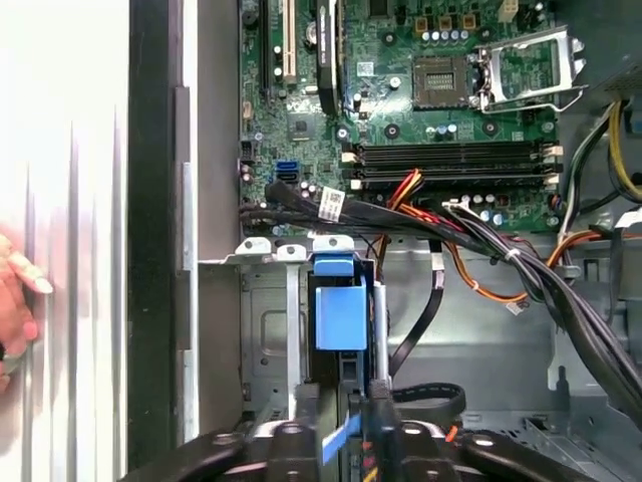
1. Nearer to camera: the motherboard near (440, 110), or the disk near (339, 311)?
I'd say the disk.
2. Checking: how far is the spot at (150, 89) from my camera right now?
Around 6.3 inches.
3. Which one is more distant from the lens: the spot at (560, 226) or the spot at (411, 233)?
The spot at (560, 226), it's more distant.
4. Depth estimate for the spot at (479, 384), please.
I'd estimate 12.3 inches.
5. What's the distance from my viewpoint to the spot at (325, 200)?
About 9.3 inches from the camera.
